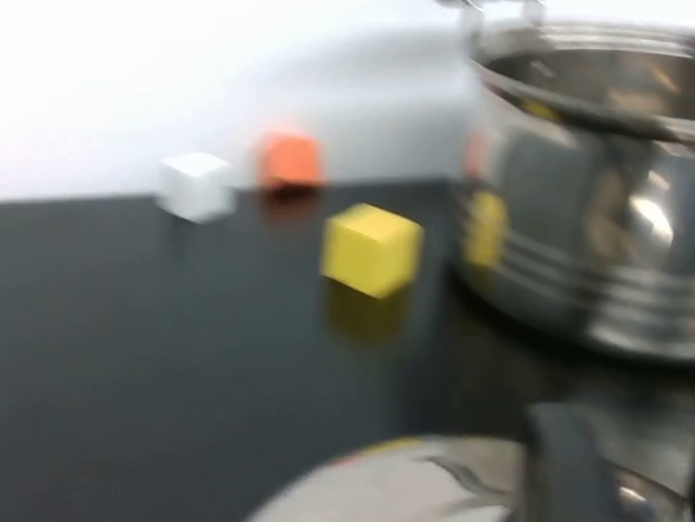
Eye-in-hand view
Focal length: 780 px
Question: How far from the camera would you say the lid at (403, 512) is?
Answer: The estimated depth of the lid at (403, 512) from the camera is 286 mm.

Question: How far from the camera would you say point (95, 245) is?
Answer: The image puts point (95, 245) at a depth of 477 mm.

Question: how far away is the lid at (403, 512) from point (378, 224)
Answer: The distance from point (378, 224) to the lid at (403, 512) is 196 mm.

